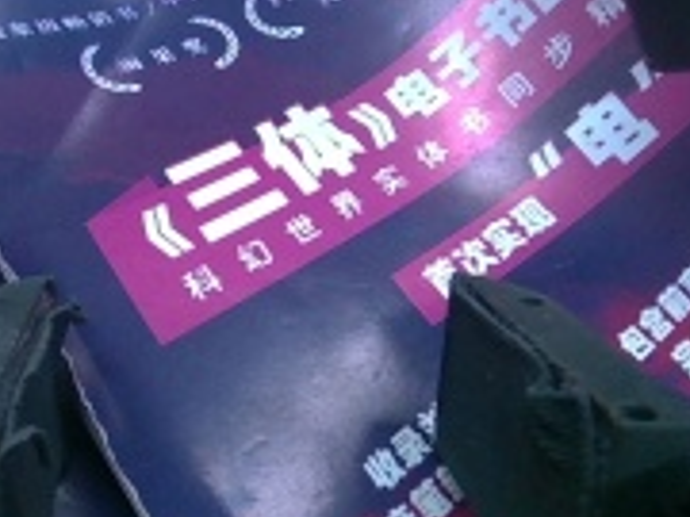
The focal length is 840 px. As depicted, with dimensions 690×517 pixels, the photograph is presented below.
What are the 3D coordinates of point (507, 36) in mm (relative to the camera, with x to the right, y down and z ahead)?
(27, -39, 156)

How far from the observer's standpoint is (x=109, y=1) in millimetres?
147

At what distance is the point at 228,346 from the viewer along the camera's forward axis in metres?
0.118

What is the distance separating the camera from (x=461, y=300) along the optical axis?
3.75 inches

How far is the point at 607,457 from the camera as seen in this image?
0.235ft

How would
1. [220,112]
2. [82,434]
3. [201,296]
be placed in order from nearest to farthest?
1. [82,434]
2. [201,296]
3. [220,112]

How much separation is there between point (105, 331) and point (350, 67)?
7.6 cm

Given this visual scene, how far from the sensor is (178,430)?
0.323ft

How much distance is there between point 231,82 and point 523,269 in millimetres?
59

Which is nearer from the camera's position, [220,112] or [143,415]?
[143,415]

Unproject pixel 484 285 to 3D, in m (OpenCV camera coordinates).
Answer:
(0.015, 0.003, 0.096)

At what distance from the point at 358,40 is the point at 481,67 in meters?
0.022

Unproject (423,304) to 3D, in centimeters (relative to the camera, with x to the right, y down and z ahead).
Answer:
(1.0, 0.6, 11.7)

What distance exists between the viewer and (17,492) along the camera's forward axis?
0.231 ft

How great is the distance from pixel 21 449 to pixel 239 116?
0.085m

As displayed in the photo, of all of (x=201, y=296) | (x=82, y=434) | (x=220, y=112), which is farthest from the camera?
(x=220, y=112)

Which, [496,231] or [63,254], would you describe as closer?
[63,254]

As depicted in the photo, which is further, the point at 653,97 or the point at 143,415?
the point at 653,97

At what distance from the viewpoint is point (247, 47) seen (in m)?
0.153

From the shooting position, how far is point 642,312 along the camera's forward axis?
130mm

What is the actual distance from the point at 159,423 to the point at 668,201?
9.2 centimetres

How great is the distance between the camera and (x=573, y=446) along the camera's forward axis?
0.075 meters

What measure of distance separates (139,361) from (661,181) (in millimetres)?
91
